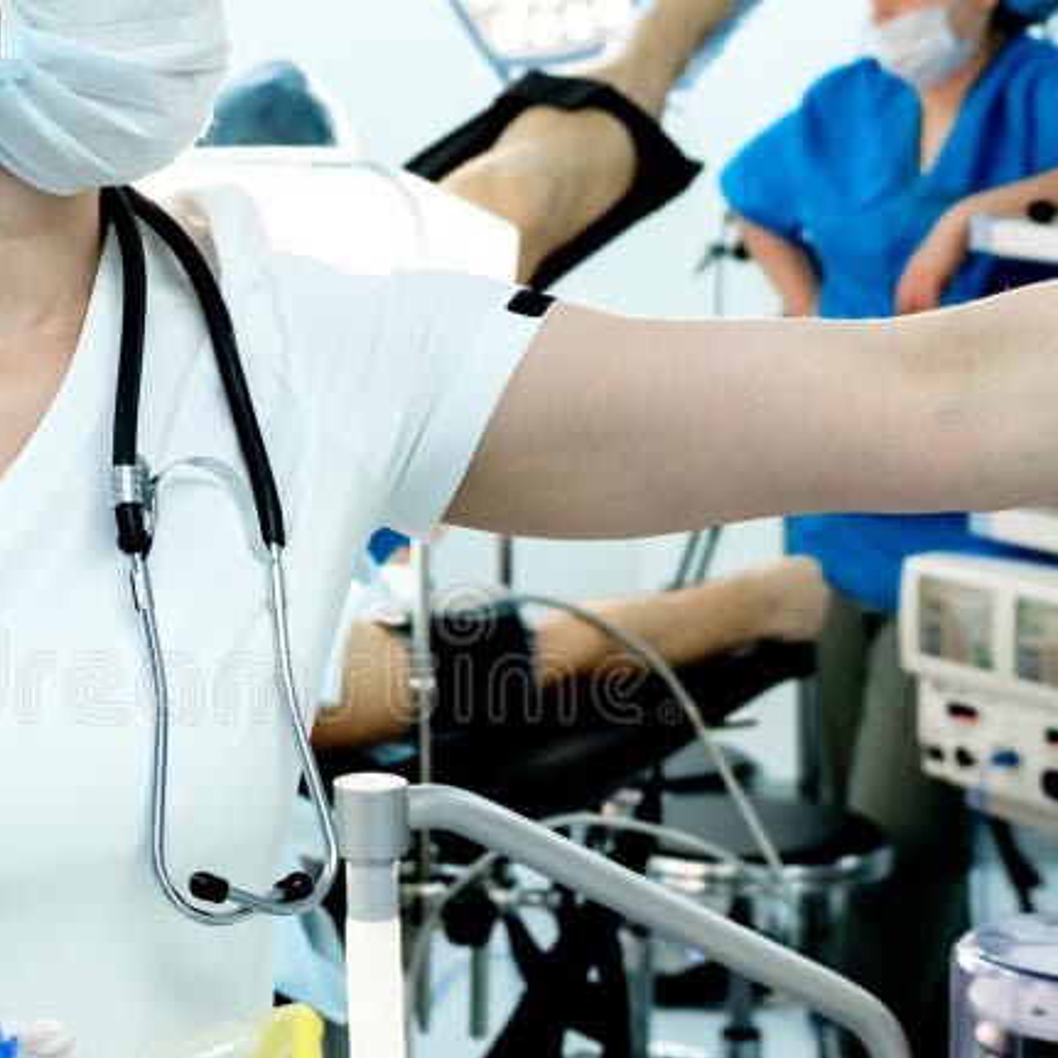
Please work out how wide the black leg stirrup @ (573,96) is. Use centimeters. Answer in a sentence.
Side to side, the width of the black leg stirrup @ (573,96) is about 17.5 centimeters.
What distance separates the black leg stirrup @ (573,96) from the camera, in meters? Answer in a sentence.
The black leg stirrup @ (573,96) is at a depth of 3.065 meters.
